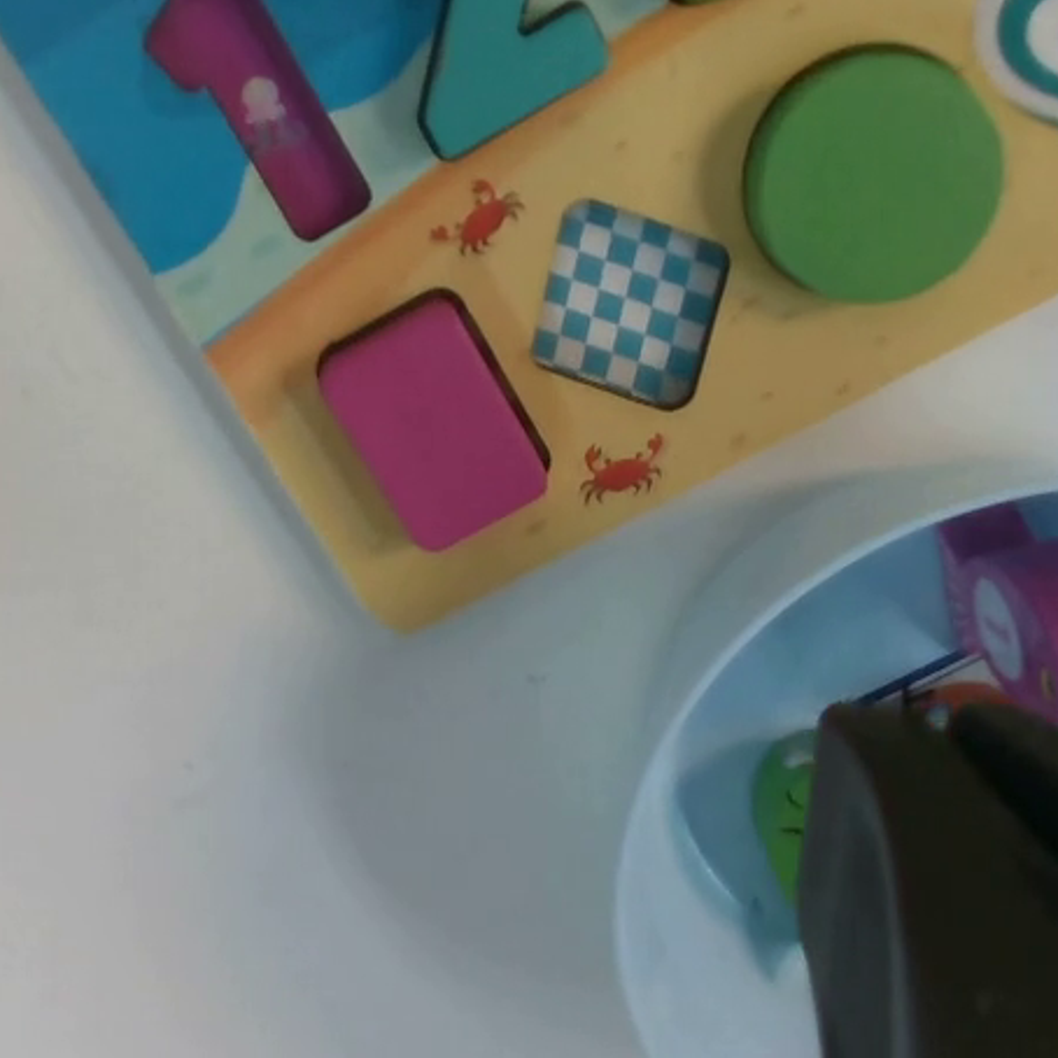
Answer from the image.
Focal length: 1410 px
If the camera pans steadily, which direction, right or left, makes the green disc drop out of view soonest?

left

With col = 1 - int(2 * x / width), which index would the green disc get, column 1 or column 0?

column 0

